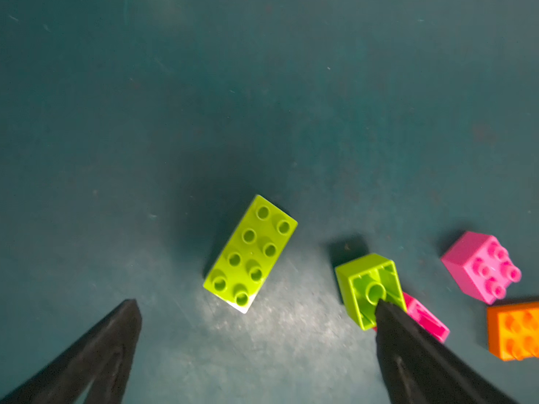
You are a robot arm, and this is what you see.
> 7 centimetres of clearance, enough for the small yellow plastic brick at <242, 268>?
Yes
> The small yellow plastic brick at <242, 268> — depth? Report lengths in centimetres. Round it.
Approximately 15 centimetres
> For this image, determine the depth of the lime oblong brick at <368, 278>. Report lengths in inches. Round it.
Approximately 6 inches
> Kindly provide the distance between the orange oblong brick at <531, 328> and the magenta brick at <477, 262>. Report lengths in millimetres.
Approximately 69 millimetres
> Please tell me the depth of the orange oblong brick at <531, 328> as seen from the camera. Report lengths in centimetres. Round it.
Approximately 18 centimetres
